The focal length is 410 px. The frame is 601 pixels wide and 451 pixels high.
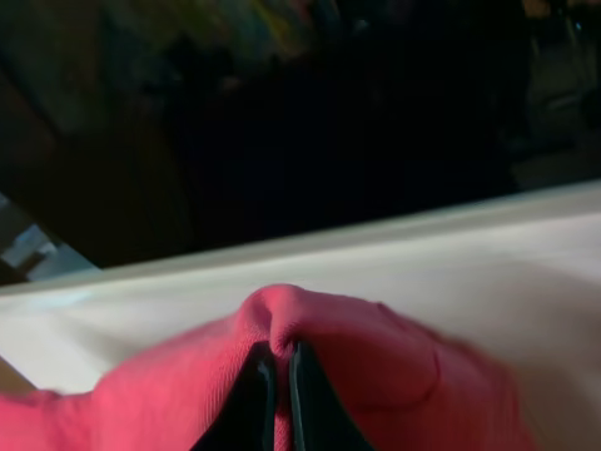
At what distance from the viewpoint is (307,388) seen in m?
0.071

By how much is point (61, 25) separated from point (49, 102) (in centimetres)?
10.2

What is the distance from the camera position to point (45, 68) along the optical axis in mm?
440

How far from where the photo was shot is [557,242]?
330mm

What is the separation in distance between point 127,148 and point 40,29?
14.8 centimetres

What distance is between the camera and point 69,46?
41.5 cm

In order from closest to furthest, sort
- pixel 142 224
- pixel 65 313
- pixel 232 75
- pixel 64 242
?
pixel 232 75, pixel 142 224, pixel 64 242, pixel 65 313

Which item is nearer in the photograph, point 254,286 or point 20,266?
point 254,286

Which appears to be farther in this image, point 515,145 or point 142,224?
point 142,224

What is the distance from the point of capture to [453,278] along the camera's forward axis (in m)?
0.380

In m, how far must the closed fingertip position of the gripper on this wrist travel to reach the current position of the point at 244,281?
0.395

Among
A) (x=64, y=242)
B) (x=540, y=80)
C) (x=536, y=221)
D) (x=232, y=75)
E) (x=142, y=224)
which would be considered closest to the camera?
(x=540, y=80)

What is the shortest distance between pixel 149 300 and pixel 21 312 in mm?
365

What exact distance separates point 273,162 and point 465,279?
0.708 ft

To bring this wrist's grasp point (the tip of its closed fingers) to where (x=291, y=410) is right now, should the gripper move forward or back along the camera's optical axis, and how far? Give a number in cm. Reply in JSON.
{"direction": "back", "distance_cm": 2.8}

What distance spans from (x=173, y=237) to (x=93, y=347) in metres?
0.352

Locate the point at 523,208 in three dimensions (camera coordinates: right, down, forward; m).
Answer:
(0.187, -0.014, 0.348)

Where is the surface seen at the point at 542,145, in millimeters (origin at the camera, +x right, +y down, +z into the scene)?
(192, -63, 330)

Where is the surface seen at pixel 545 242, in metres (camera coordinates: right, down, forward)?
(0.196, 0.014, 0.334)

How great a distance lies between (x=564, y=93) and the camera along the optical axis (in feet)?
1.001

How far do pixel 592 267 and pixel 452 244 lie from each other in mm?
105

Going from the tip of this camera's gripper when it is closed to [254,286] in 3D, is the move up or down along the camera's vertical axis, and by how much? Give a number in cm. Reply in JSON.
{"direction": "down", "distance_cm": 3.8}

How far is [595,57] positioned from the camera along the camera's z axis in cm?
28.8

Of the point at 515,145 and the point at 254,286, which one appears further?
the point at 254,286

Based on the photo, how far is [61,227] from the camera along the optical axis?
607mm

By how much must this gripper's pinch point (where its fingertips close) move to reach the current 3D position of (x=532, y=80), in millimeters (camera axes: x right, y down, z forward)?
(176, -141, 212)

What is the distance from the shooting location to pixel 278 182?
0.433 metres
